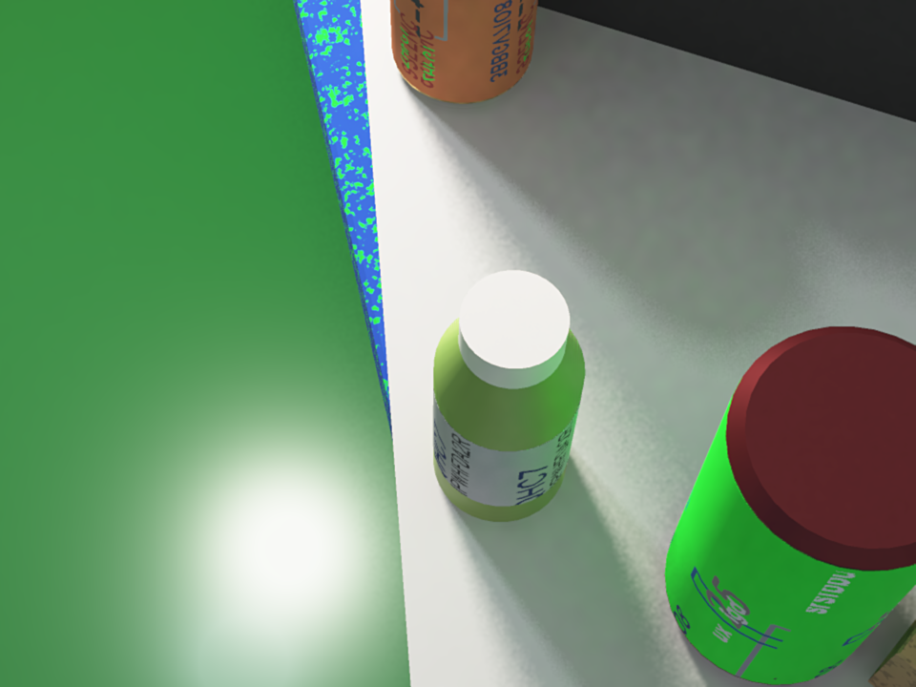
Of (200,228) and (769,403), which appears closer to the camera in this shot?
(769,403)

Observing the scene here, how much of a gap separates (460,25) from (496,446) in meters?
0.161

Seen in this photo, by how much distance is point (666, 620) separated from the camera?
48.8cm

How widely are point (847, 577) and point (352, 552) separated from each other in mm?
990

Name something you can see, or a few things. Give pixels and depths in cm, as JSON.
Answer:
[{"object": "bottle", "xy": [506, 397], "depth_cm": 42.8}]

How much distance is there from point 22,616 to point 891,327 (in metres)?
0.966

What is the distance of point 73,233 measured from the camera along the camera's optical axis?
1480 mm

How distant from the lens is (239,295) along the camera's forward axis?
4.767 feet

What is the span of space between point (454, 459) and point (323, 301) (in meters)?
0.993

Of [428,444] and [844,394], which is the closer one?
[844,394]

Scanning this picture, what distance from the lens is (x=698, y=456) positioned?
20.18 inches

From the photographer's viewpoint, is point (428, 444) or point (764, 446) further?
point (428, 444)

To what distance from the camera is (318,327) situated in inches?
56.66

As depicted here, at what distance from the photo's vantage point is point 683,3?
1.845ft

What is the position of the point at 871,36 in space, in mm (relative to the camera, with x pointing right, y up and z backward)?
(145, 107, -542)

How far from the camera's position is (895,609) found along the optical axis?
0.490 metres

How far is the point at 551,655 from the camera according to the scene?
1.582 ft

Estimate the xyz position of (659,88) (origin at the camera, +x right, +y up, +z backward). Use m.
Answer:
(0.075, 0.095, -0.578)
